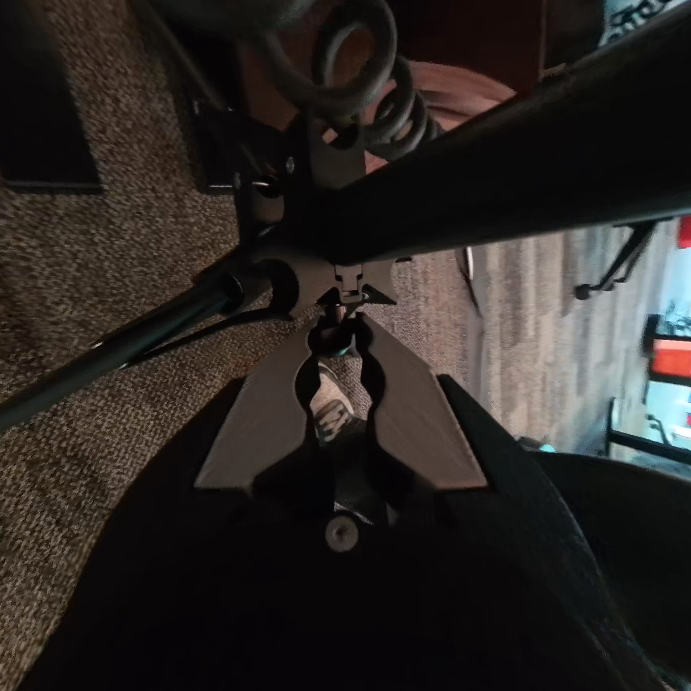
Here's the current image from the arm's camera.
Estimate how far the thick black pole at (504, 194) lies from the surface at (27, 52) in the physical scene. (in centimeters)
47.1
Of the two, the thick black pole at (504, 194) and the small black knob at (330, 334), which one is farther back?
small black knob
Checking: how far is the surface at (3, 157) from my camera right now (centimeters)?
27.7
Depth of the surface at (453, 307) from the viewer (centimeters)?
77.8
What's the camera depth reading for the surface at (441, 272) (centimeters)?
72.8
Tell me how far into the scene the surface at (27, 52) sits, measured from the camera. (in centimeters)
27.6
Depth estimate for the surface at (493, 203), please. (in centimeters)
6.1
